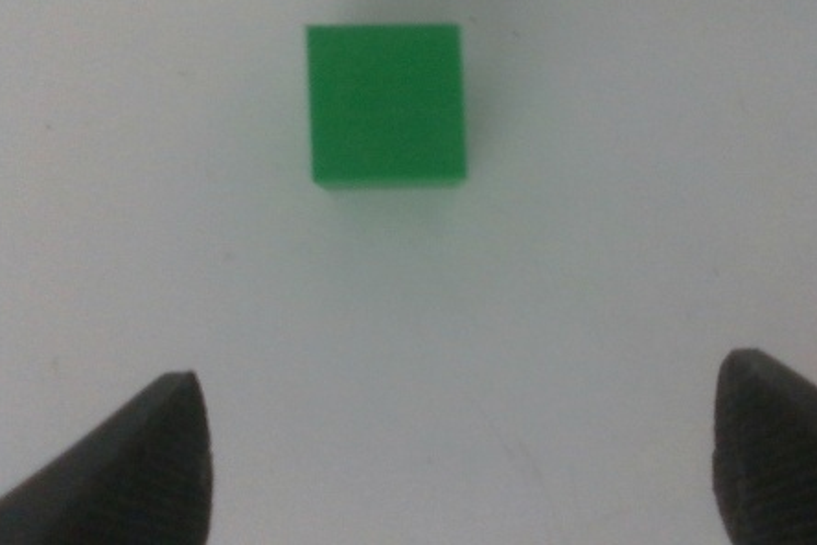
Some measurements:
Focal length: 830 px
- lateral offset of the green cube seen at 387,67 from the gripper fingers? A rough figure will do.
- Maybe 21 millimetres left.
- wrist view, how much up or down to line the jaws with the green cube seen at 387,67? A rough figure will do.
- Around 17 millimetres up, I think.
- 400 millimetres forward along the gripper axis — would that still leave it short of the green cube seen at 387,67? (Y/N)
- N
